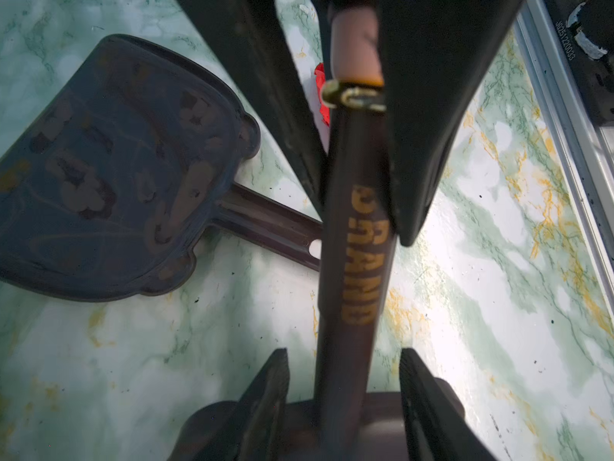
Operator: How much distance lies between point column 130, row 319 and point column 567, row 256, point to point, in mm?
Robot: 324
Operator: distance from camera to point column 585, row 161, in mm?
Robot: 209
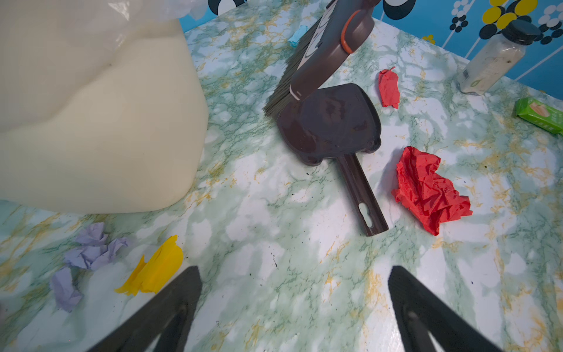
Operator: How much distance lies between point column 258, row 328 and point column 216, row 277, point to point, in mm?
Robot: 64
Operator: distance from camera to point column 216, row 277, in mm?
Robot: 212
